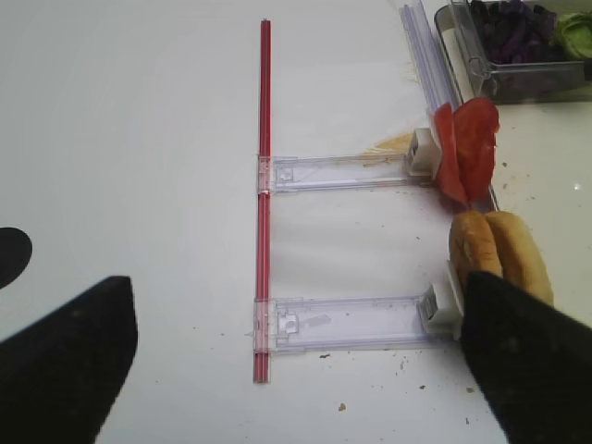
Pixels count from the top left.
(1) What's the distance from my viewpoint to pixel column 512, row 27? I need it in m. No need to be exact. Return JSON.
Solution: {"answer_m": 0.44}
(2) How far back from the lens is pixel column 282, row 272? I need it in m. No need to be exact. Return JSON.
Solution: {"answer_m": 0.36}
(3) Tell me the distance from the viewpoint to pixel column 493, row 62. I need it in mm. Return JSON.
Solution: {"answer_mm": 436}
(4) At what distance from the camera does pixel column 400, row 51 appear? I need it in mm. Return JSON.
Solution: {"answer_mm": 489}
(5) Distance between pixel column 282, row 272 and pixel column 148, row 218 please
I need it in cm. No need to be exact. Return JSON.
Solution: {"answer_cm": 13}
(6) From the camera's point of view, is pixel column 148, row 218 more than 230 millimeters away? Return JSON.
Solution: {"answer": true}
